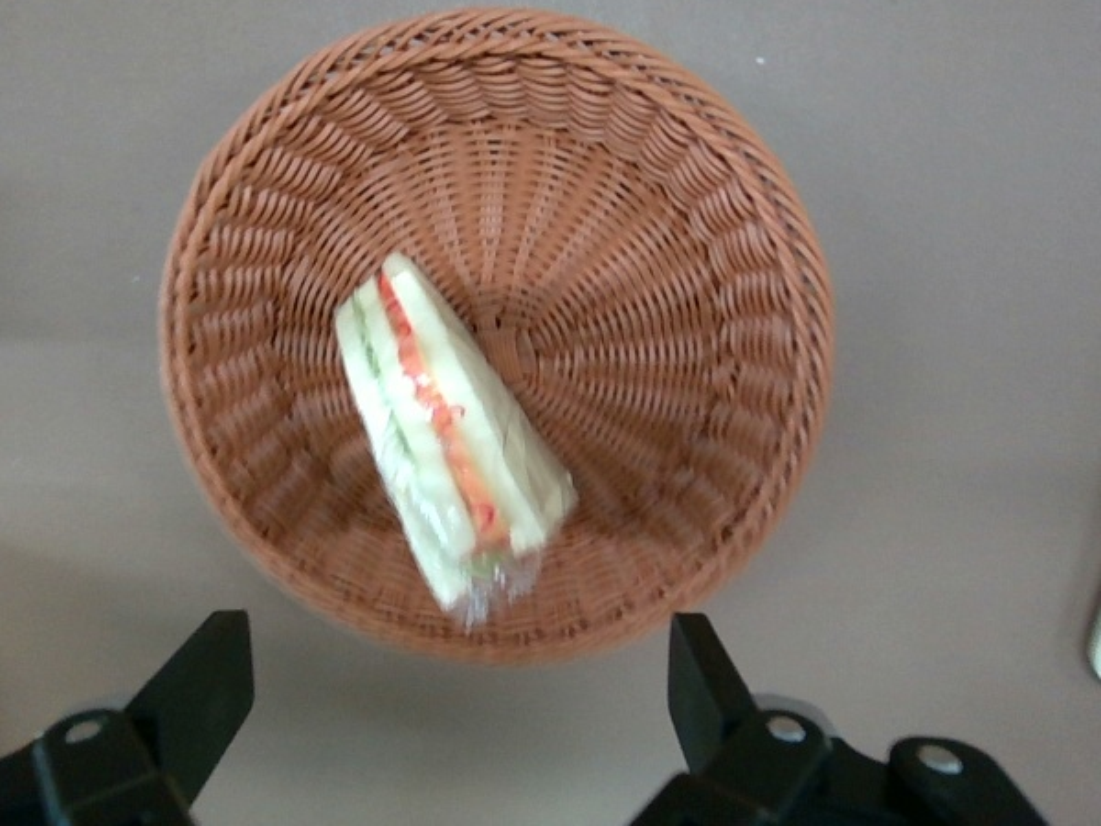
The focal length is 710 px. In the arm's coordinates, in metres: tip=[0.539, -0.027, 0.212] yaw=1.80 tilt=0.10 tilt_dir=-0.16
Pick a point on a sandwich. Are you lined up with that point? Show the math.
Sandwich: pixel (448, 441)
Where the gripper would land: (495, 460)
Offset right in the image ≈ -0.019 m
Offset up in the image ≈ 0.005 m
Image right, in the arm's axes = (cos(yaw), sin(yaw)) = (cos(1.80), sin(1.80)) = (-0.227, 0.974)
Image up, in the arm's axes = (-sin(yaw), cos(yaw)) = (-0.974, -0.227)
Move = offset right × image right + offset up × image up = -0.019 × (-0.227, 0.974) + 0.005 × (-0.974, -0.227) = (-0.001, -0.020) m
Target = tip + move = (0.539, -0.027) + (-0.001, -0.020) = (0.538, -0.047) m
Length of the move = √((-0.001)² + (-0.020)²) = 0.02002 m
Lined up (within 0.02 m)? 0.02002 ≥ 0.02, so no
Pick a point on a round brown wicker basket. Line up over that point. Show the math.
Round brown wicker basket: pixel (700, 278)
Where the gripper would land: (495, 460)
Offset right in the image ≈ 0.093 m
Offset up in the image ≈ 0.058 m
Image right, in the arm's axes = (cos(yaw), sin(yaw)) = (cos(1.80), sin(1.80)) = (-0.227, 0.974)
Image up, in the arm's axes = (-sin(yaw), cos(yaw)) = (-0.974, -0.227)
Move = offset right × image right + offset up × image up = 0.093 × (-0.227, 0.974) + 0.058 × (-0.974, -0.227) = (-0.078, 0.077) m
Target = tip + move = (0.539, -0.027) + (-0.078, 0.077) = (0.461, 0.050) m
Length of the move = √((-0.078)² + 0.077²) = 0.110 m
Lined up already (within 0.02 m)? 0.110 ≥ 0.02, so no
